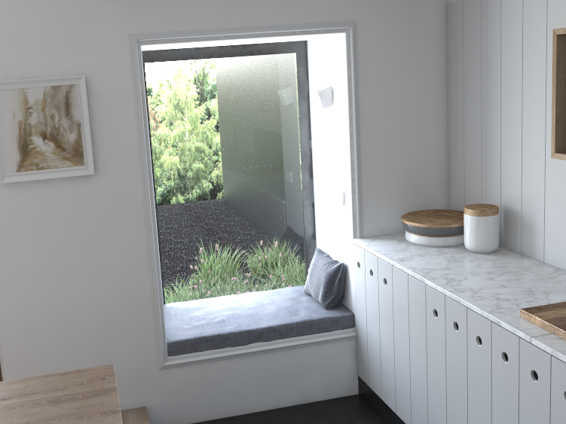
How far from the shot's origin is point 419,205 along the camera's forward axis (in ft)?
12.1

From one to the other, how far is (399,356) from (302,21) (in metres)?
1.69

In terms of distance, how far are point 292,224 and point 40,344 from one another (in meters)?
1.66

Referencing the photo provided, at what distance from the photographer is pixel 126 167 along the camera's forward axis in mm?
3178

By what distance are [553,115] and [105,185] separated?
1.96 m

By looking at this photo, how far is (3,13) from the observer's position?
288 cm

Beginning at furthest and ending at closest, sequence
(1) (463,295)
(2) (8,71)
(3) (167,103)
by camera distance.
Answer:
(3) (167,103)
(2) (8,71)
(1) (463,295)

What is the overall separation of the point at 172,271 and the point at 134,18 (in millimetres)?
1558

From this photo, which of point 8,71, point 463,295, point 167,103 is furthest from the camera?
point 167,103

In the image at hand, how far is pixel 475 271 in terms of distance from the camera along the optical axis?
2.98m

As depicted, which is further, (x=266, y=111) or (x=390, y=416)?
(x=266, y=111)

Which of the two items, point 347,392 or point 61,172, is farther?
point 347,392

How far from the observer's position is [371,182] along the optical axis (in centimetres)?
359

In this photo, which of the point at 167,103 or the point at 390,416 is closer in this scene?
the point at 390,416

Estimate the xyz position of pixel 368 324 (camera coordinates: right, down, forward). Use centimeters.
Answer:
(44, 58, 354)

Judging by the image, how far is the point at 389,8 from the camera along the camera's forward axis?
135 inches

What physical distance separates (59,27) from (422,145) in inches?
77.1

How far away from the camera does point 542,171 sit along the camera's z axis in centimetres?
300

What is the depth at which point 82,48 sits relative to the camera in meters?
3.01

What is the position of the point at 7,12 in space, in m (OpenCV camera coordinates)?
(-1.25, -0.91, 2.88)

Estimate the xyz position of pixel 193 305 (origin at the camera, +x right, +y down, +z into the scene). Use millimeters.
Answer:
(-527, 549, 3909)

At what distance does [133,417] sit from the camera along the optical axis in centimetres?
333

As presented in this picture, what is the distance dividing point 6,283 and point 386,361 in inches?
74.5
